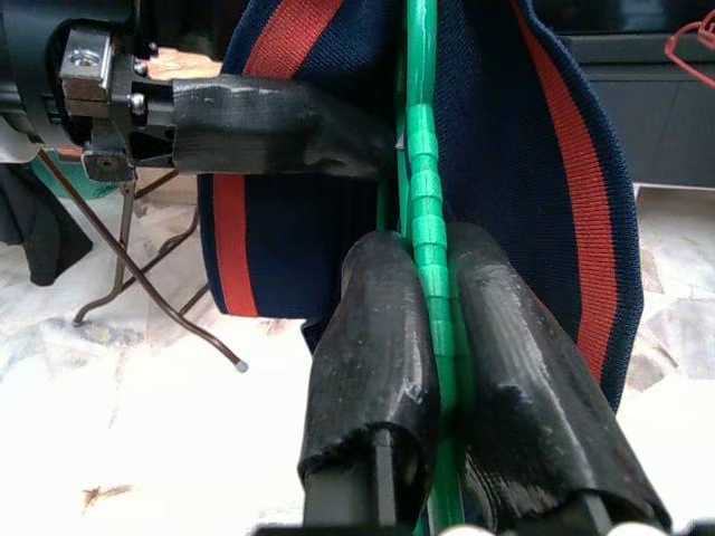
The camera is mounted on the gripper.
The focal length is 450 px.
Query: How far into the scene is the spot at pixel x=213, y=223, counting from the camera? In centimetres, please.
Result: It's roughly 15.9 cm from the lens.
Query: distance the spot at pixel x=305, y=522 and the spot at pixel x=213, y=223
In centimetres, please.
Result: They're about 12.0 cm apart.
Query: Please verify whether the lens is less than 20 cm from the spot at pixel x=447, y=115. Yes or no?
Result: yes
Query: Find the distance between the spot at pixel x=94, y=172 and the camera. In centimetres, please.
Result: The camera is 12.9 cm from the spot at pixel x=94, y=172.
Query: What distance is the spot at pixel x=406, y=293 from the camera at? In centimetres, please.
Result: It's 6.4 cm away.
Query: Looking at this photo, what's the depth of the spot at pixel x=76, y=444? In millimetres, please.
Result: Depth: 937 mm.
